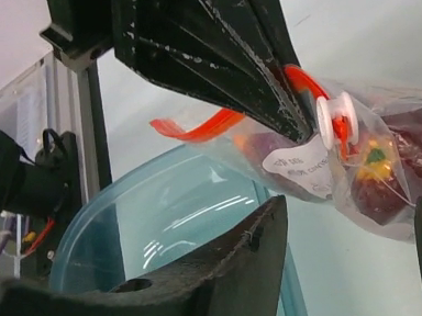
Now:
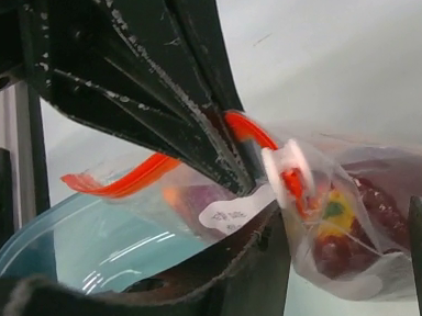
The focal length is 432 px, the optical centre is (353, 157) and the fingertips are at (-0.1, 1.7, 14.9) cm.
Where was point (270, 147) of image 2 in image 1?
[324, 97]
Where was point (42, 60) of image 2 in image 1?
[129, 30]
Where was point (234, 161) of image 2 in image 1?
[294, 110]
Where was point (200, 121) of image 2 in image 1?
[264, 74]
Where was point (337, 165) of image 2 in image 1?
[380, 120]
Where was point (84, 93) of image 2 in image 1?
[160, 59]
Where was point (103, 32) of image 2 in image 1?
[178, 2]
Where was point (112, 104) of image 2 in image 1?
[184, 68]
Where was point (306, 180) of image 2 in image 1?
[352, 128]
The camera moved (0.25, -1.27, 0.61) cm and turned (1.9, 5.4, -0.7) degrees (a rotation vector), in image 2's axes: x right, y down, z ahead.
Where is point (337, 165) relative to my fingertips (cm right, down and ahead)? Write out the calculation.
Match in image 1: (380, 120)
Lens distortion: small
Without the rotation = (380, 120) rotated by (-1.9, -5.4, 0.7) degrees = (340, 135)
Parallax in y = 135 - 165 = -30 px
Pixels from centre = 135 - 157 = -22 px
Depth = (focal length × move down - pixels from centre × move ahead) / parallax = (432 × (-1.27) - (-22) × 0.61) / (-30) = (-548.64 - (-13.42)) / (-30) = -535.22 / (-30) = 17.8 cm
Right of the camera = (x - centre x) × depth / focal length = (337 - 353) × 17.8 / 432 = -0.7 cm
Down from the camera = (y - centre y) × depth / focal length = (165 - 157) × 17.8 / 432 = 0.3 cm
Offset = (right, down, depth) - fingertips = (-0.7, 0.3, 17.8) - (-0.1, 1.7, 14.9) = (-0.6, -1.4, 2.9) cm
If I closed now, would that point be between the fingertips? no
